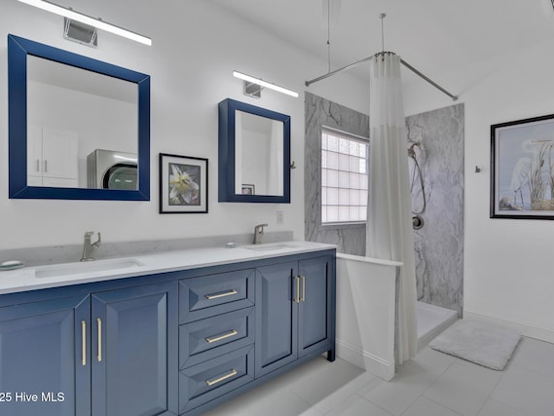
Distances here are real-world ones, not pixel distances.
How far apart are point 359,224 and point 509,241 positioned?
1.50 m

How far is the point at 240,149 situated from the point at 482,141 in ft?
8.59

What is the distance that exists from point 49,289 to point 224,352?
93 centimetres

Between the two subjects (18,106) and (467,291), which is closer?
(18,106)

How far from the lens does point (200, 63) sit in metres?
2.14

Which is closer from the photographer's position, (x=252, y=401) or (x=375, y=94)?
(x=252, y=401)

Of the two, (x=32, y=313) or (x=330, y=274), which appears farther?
(x=330, y=274)

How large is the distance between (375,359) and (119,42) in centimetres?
278

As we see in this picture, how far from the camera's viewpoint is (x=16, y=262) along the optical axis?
1.42m

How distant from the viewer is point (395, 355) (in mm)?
2138

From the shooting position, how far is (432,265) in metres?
3.34

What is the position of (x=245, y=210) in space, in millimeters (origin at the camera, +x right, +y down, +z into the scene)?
(-261, 25, 2402)

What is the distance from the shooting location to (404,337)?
2184mm

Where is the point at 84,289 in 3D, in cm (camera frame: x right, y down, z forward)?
(-82, 35, 124)

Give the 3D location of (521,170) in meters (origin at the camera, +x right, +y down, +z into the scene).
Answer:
(2.42, -0.37, 2.69)

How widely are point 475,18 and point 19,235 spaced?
3.54m

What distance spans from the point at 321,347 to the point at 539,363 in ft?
5.75

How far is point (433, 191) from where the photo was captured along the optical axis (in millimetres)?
3340

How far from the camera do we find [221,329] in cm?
165

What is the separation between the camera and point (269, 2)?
2.17 metres

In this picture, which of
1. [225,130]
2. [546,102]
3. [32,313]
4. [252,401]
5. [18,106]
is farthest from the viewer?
[546,102]

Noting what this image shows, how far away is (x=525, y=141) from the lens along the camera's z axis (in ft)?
8.75

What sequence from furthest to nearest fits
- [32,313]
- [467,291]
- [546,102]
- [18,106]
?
[467,291] → [546,102] → [18,106] → [32,313]
